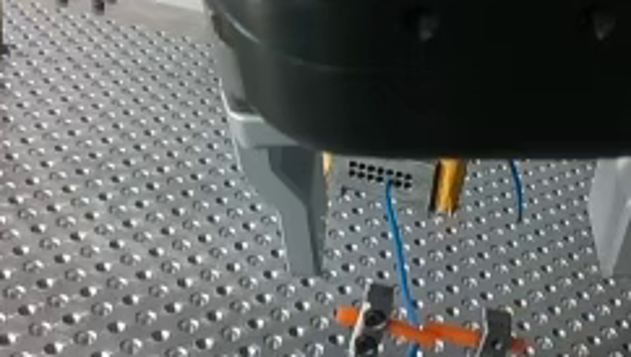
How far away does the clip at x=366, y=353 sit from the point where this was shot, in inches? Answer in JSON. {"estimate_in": 6.3}
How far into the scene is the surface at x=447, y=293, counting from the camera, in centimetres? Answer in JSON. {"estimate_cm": 43.3}
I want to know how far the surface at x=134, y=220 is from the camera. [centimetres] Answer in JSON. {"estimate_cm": 44.8}
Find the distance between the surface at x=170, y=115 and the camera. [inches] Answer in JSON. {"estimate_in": 21.9}
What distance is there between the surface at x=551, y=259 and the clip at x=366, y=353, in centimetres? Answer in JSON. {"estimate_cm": 34.8}
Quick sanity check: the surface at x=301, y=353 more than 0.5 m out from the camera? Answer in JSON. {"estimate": false}
